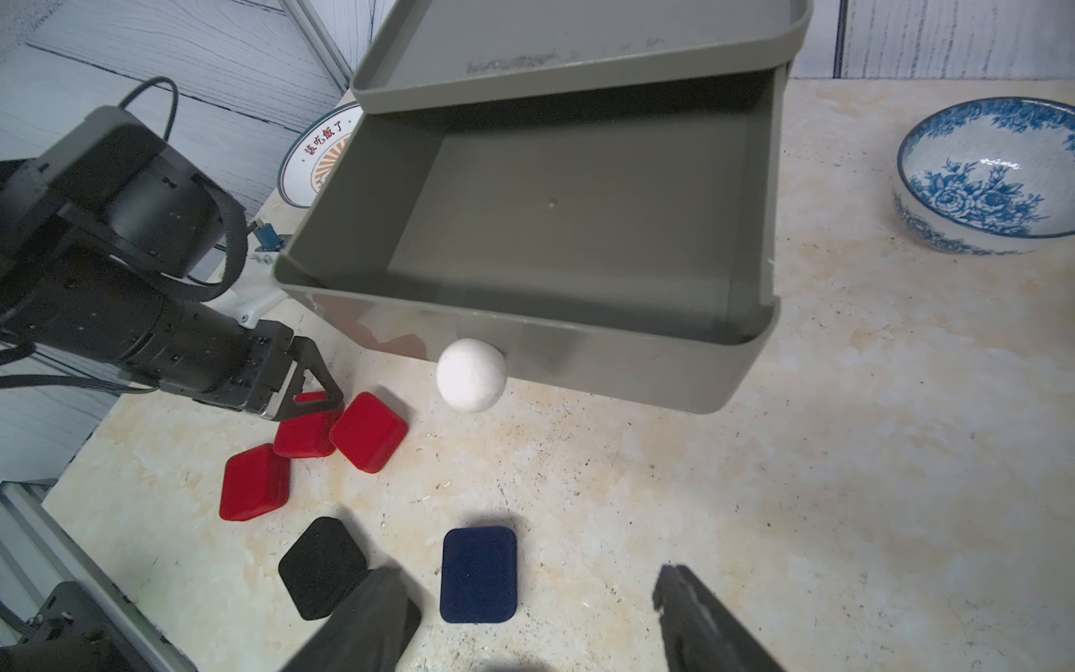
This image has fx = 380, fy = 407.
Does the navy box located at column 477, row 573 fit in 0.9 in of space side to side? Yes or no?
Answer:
No
